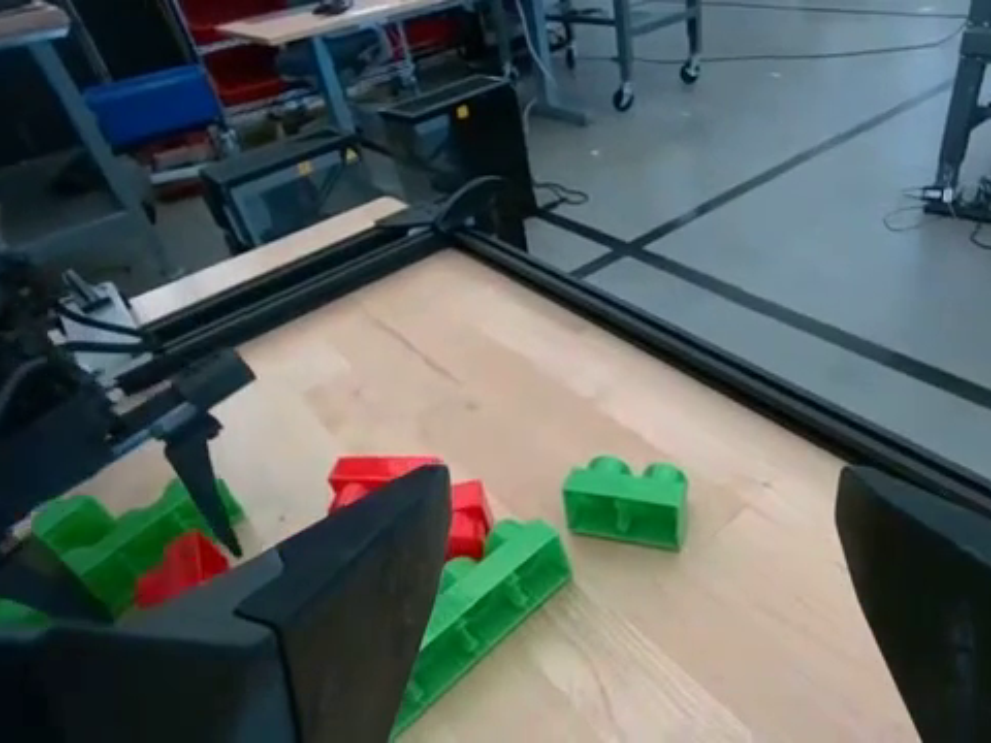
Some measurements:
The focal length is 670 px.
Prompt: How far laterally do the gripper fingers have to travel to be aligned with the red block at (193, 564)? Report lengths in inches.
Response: 8.4 in to the left or so.

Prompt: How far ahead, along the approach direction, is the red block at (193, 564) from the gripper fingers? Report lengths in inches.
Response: About 7.6 in along the axis.

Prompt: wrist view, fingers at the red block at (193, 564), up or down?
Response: Down in the wrist-cam view.

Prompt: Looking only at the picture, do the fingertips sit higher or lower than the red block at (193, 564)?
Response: In the picture, the fingertips appear higher than the red block at (193, 564).

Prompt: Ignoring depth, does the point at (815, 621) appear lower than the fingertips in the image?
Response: Yes.

